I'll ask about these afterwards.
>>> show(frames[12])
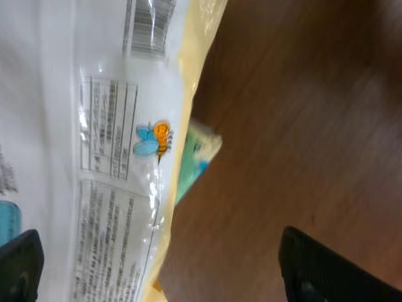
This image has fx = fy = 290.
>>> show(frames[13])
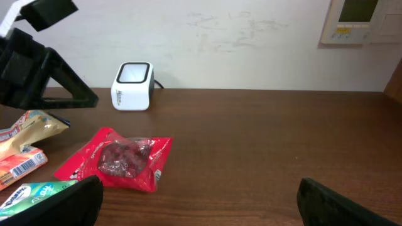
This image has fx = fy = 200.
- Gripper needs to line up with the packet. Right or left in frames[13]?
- Left.
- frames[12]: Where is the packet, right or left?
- Left.
